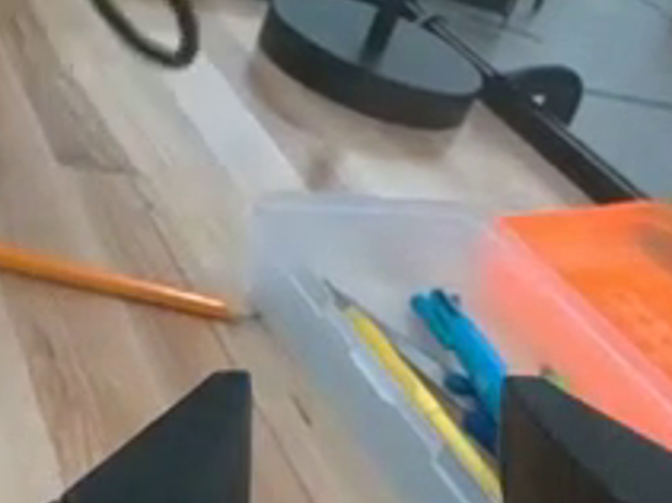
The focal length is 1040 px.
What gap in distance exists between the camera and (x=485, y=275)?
0.47 metres

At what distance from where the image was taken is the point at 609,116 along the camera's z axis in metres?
4.17

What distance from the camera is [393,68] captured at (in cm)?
65.9

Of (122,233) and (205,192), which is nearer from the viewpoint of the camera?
(122,233)

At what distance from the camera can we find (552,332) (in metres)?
0.45

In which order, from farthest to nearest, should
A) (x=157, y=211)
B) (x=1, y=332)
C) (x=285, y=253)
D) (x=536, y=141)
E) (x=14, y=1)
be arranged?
(x=536, y=141)
(x=14, y=1)
(x=157, y=211)
(x=285, y=253)
(x=1, y=332)

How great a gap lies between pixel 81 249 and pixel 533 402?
32.3 centimetres

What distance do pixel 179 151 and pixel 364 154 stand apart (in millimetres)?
127

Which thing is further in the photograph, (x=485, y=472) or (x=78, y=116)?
(x=78, y=116)

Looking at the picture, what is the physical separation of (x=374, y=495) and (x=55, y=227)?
16.5 centimetres

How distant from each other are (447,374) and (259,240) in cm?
8.9

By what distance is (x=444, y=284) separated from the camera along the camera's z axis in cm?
47.6

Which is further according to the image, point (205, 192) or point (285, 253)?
point (205, 192)

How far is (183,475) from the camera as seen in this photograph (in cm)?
7.9

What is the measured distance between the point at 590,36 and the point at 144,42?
4.43m

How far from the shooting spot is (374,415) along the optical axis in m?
0.35

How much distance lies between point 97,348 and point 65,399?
3.0 cm

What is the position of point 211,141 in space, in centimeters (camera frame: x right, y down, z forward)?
(-6.5, -5.7, 53.2)

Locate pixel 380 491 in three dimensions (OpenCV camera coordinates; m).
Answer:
(0.014, 0.080, 0.348)

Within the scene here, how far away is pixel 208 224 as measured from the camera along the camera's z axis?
17.93 inches

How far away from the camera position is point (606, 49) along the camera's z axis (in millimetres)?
4675

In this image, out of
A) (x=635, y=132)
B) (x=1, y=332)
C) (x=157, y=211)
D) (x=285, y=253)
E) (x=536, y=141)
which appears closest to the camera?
(x=1, y=332)

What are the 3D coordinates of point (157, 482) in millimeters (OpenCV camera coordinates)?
(-14, 17, 78)
